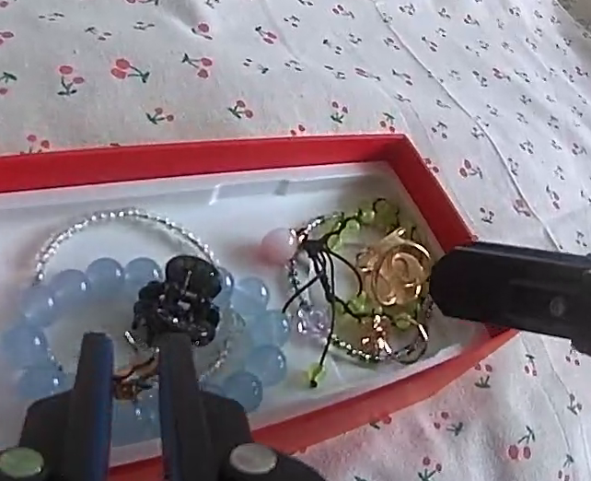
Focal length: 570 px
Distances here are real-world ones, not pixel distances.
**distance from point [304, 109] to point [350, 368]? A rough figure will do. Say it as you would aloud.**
fifteen centimetres

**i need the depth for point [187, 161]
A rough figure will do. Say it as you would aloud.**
eighteen centimetres

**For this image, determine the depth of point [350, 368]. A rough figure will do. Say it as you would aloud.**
seventeen centimetres

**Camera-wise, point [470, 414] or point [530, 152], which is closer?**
point [470, 414]

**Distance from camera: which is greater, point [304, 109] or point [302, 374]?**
point [304, 109]

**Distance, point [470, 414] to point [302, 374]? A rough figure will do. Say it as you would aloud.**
ten centimetres

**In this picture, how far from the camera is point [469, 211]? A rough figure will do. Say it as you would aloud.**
thirty centimetres

